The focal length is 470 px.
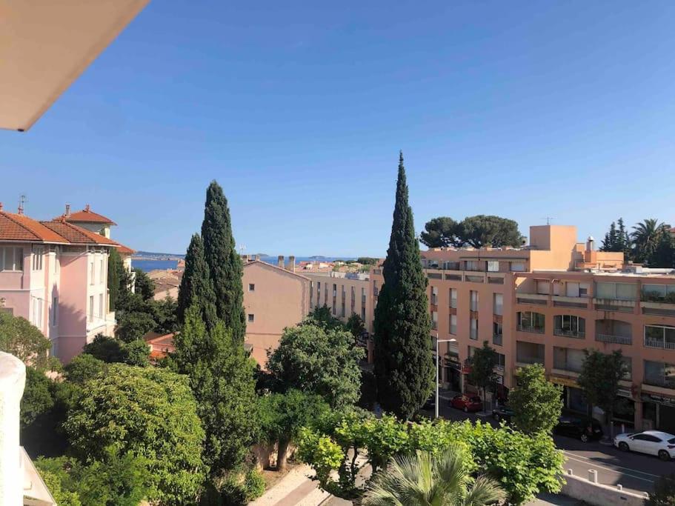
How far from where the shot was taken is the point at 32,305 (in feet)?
68.0

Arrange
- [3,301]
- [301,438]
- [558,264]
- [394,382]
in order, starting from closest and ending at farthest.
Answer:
[301,438] → [3,301] → [394,382] → [558,264]

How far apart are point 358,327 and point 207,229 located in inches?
1007

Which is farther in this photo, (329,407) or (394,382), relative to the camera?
(394,382)

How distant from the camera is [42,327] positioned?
22.0 meters

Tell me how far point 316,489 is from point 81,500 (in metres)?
11.0

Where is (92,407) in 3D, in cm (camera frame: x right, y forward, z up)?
(-703, 1365, -443)

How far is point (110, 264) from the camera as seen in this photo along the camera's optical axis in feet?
112

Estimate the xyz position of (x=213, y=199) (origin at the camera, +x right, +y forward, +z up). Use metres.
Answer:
(-7.76, 29.78, 3.35)

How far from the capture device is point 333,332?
2539 cm

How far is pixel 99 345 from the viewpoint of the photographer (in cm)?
2266

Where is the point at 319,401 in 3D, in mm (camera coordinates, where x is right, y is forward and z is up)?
(-828, 22109, -6934)

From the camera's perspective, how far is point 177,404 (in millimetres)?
14820

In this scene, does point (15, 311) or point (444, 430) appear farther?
point (15, 311)

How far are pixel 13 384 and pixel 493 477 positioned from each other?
1288cm

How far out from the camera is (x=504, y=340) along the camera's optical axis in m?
35.6

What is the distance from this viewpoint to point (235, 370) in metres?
18.6

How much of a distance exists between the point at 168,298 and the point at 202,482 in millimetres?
27679

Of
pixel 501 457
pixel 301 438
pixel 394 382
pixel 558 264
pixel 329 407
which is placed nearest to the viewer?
pixel 501 457

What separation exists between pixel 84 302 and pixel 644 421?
107 feet

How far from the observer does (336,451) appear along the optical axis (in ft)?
44.3

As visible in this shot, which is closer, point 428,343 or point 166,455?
point 166,455

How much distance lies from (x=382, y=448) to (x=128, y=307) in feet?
94.7
